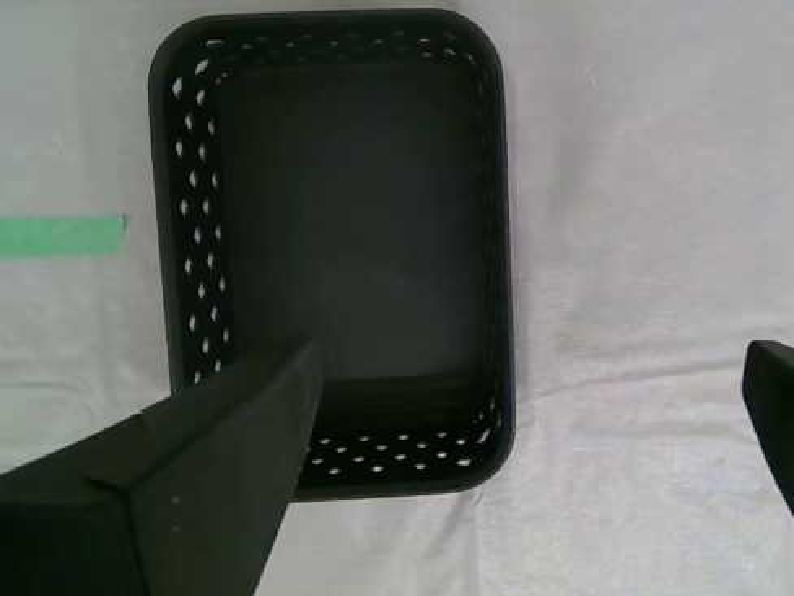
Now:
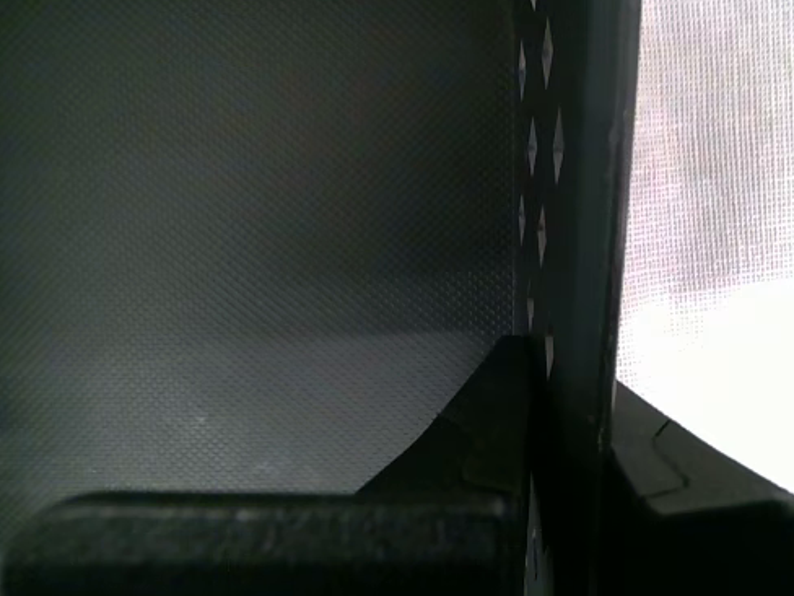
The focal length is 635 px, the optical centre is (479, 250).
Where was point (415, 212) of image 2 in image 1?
[447, 166]
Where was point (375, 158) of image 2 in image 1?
[433, 144]
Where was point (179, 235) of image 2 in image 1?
[354, 169]
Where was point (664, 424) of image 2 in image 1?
on the gripper
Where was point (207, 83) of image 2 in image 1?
[372, 111]
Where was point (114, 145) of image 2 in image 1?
[334, 132]
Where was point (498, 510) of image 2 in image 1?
on the gripper
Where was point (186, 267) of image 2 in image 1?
[355, 182]
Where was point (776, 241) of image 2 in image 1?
[593, 190]
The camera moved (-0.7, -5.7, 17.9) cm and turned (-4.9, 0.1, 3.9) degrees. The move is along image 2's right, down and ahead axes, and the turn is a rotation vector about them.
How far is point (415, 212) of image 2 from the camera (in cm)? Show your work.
In image 1: (447, 166)
Lens distortion: small
Without the rotation = (447, 166) rotated by (4.9, -0.1, -3.9) degrees = (438, 112)
Parallax in y = 112 - 212 = -100 px
Pixels from centre = 112 - 250 = -138 px
Depth = (focal length * move down - pixels from centre * move ahead) / parallax = (635 * (-5.7) - (-138) * 17.9) / (-100) = (-3619.5 - (-2470.2)) / (-100) = -1149.3 / (-100) = 11.5 cm
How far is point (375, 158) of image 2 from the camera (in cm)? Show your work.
In image 1: (433, 144)
Lens distortion: small
Without the rotation = (433, 144) rotated by (4.9, -0.1, -3.9) degrees = (422, 91)
Parallax in y = 91 - 158 = -67 px
Pixels from centre = 91 - 250 = -159 px
Depth = (focal length * move down - pixels from centre * move ahead) / parallax = (635 * (-5.7) - (-159) * 17.9) / (-67) = (-3619.5 - (-2846.1)) / (-67) = -773.4 / (-67) = 11.5 cm
